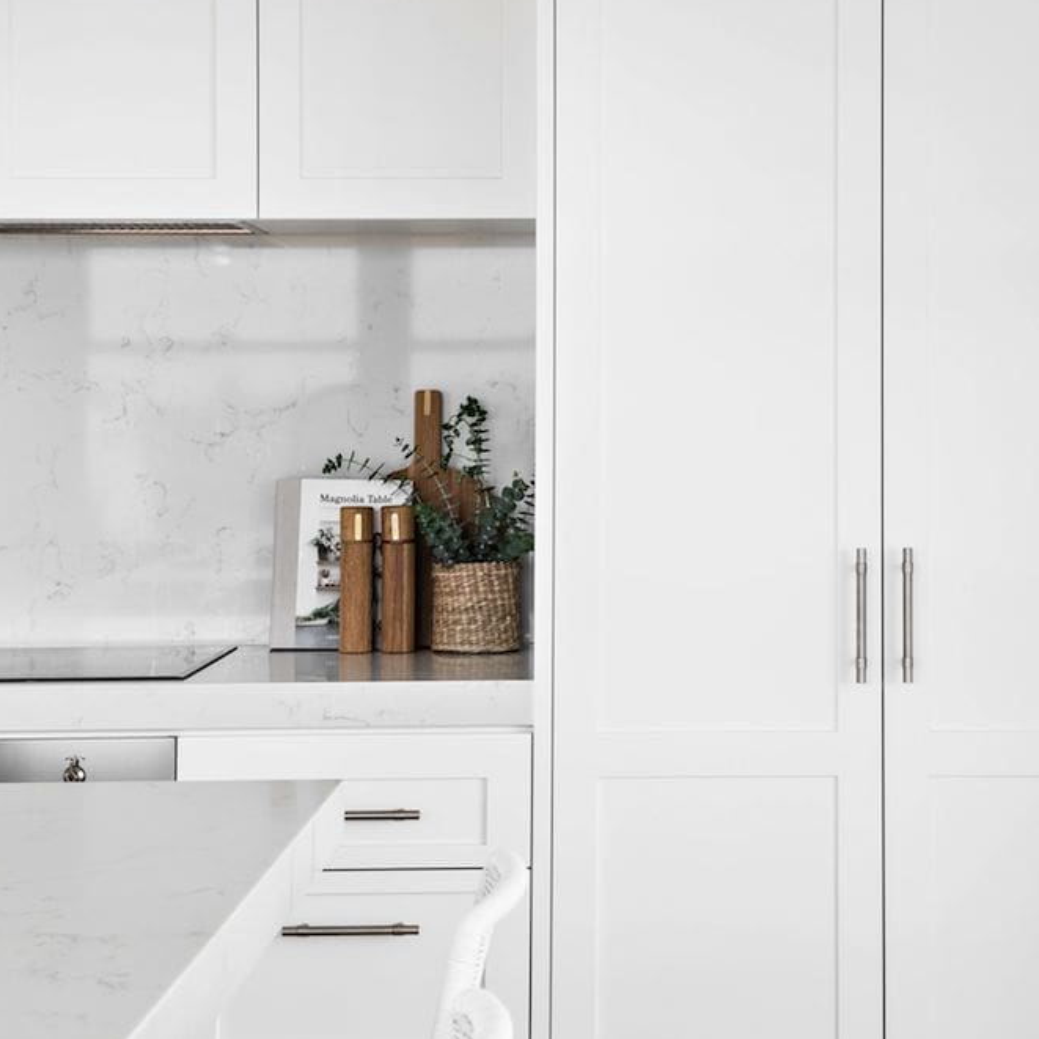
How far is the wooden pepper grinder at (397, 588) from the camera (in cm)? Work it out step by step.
Endpoints: (397, 503), (397, 654)
Actual size ≈ 24.9 cm
Size in the image = 654 − 503 = 151 px
Focal length ≈ 1970 px
Distance = focal length × actual size / size in the image = 1970 × 24.9 / 151 = 324.9 cm
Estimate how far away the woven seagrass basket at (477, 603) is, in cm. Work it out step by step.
Endpoints: (429, 605), (523, 605)
Actual size ≈ 15.2 cm
Size in the image = 523 − 429 = 94 px
Distance = focal length × actual size / size in the image = 1970 × 15.2 / 94 = 318.6 cm
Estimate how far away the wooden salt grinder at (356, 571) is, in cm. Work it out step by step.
Endpoints: (357, 505), (355, 655)
Actual size ≈ 24.7 cm
Size in the image = √((357 − 355)² + (655 − 505)²) = 150 px
Distance = focal length × actual size / size in the image = 1970 × 24.7 / 150 = 324.4 cm
